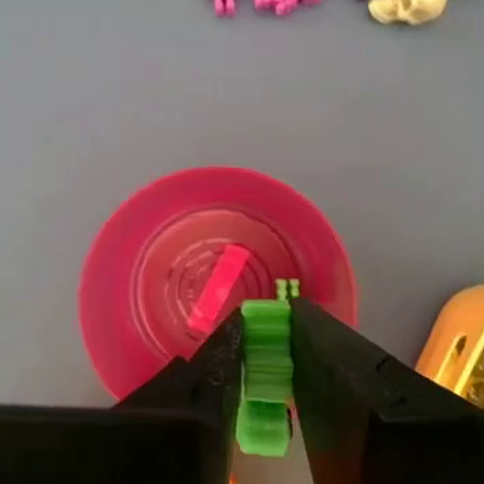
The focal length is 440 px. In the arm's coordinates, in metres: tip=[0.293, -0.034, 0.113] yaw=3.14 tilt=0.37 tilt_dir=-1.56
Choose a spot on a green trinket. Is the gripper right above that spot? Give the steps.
Green trinket: at (265, 372)
Where the gripper would land: (252, 320)
Error right in the picture: about 0.002 m
Error up in the picture: about -0.010 m
Picture right, in the arm's axes = (cos(yaw), sin(yaw)) = (cos(3.14), sin(3.14)) = (-1.000, 0.002)
Picture up, in the arm's axes = (-sin(yaw), cos(yaw)) = (-0.002, -1.000)
Move = error right * picture right + error up * picture up = 0.002 * (-1.000, 0.002) + (-0.010) * (-0.002, -1.000) = (-0.002, 0.010) m
Goal = tip + move = (0.293, -0.034) + (-0.002, 0.010) = (0.291, -0.024) m
Distance to move = sqrt((-0.002)^2 + 0.010^2) = 0.010 m
Lined up (within 0.02 m)? 0.010 < 0.02, so yes
